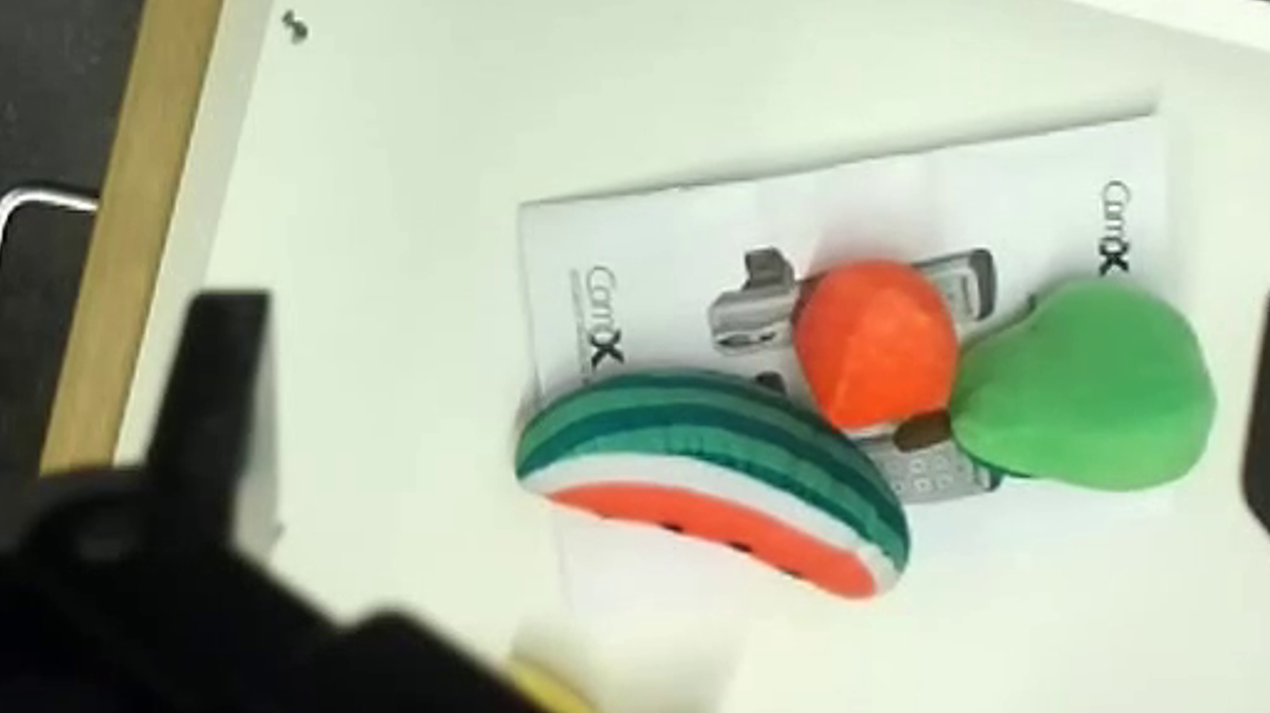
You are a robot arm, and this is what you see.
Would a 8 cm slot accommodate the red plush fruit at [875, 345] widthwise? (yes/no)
yes
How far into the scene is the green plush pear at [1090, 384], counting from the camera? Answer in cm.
56.0
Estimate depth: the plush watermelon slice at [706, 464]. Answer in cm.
55.6
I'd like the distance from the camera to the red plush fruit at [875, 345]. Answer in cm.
55.9
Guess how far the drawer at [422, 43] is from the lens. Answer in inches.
22.3
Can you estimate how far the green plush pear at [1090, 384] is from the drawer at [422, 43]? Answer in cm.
23.1
